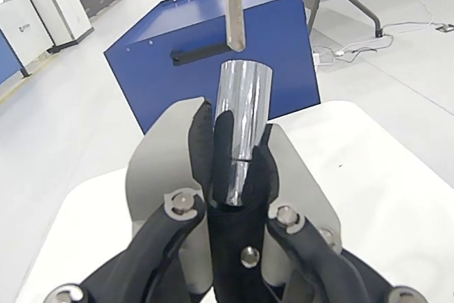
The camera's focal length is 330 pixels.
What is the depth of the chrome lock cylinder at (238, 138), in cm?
11.2
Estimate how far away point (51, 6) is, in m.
5.427
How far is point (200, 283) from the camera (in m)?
0.092
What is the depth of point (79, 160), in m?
2.137
